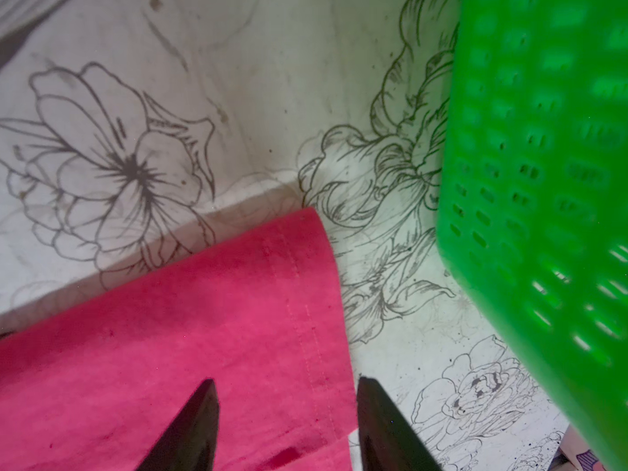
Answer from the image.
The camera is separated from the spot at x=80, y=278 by 8.8 centimeters.
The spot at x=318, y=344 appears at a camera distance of 12.9 centimeters.
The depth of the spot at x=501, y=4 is 7.7 centimeters.
